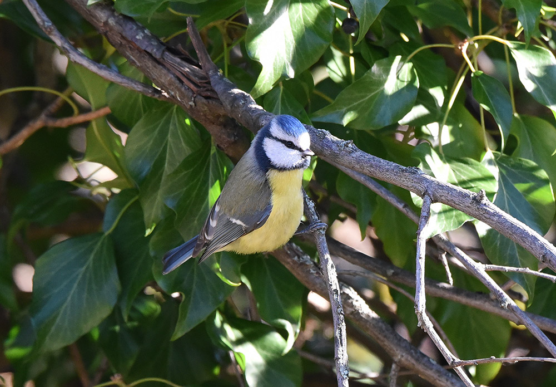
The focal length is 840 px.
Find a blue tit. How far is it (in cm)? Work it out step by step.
Location: (256, 197)
Opposite edges: (167, 273), (306, 130)
Size in pixels = sqrt((306 - 167)**2 + (273 - 130)**2) = 199 px
Physical size ~ 10.8 cm
Depth = focal length * physical size / size in pixels = 840 * 10.8 / 199 = 45.6 cm
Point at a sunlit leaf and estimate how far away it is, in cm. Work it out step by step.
Location: (375, 97)
Opposite edges: (313, 119), (416, 75)
Size in pixels = sqrt((416 - 313)**2 + (119 - 75)**2) = 112 px
Physical size ~ 5.4 cm
Depth = focal length * physical size / size in pixels = 840 * 5.4 / 112 = 40.5 cm
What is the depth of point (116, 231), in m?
0.479
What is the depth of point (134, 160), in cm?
45.0
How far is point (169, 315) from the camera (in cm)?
51.8
